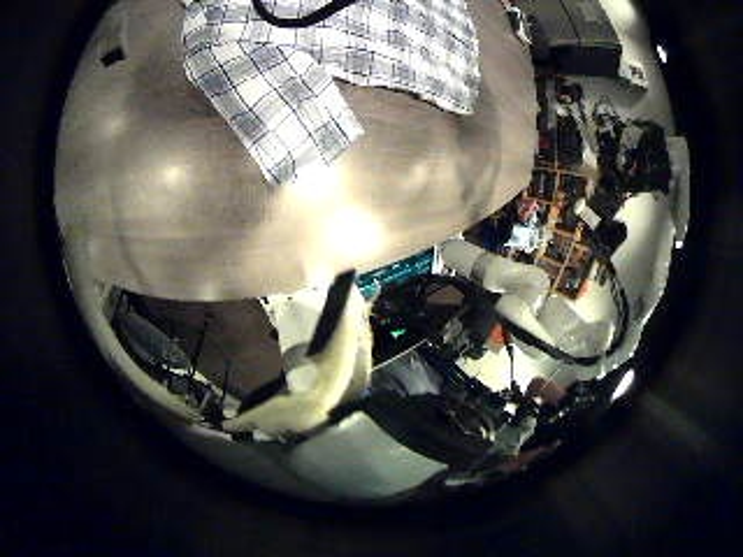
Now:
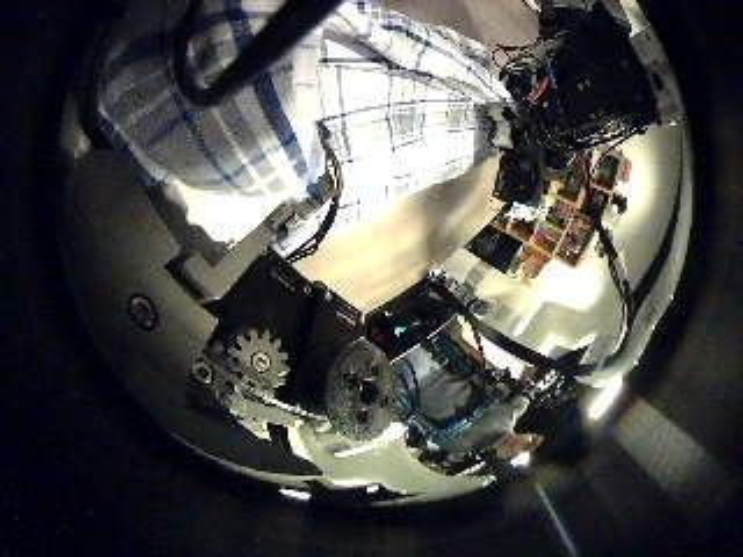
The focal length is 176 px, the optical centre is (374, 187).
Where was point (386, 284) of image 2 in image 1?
[397, 232]
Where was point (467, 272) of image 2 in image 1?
[474, 260]
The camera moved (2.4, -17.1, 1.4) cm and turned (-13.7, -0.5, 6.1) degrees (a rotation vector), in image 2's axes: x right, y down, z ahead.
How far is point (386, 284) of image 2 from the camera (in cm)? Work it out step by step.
In image 1: (397, 232)
Lens distortion: too large to triangulate
Estimated depth ≈ 28.7 cm
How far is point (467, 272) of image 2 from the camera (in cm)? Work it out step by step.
In image 1: (474, 260)
Lens distortion: too large to triangulate
Estimated depth ≈ 42.0 cm
